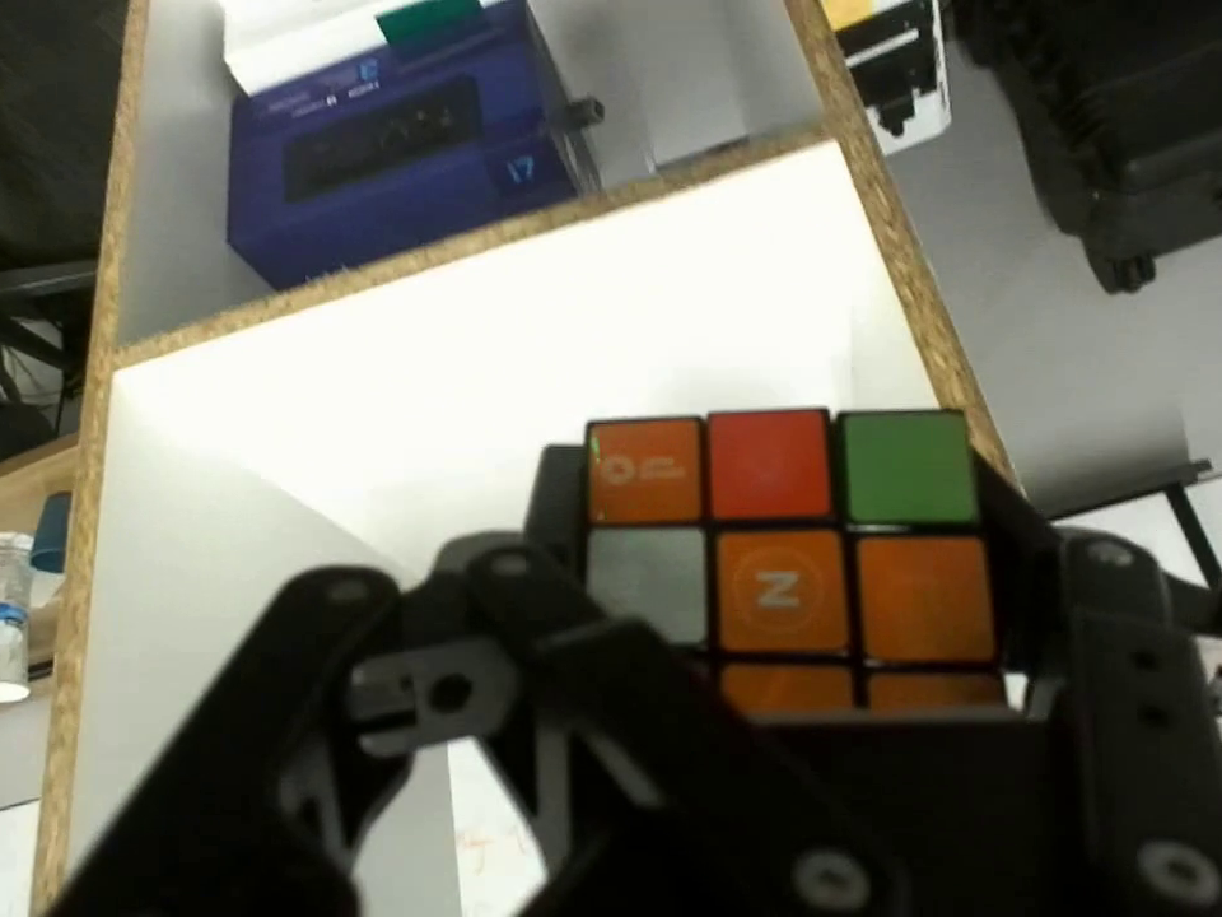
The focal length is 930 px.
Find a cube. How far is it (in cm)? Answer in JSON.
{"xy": [909, 460], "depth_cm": 14.6}
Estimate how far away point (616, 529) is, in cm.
14.4
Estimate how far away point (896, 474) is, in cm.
14.5
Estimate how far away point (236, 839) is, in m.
0.08
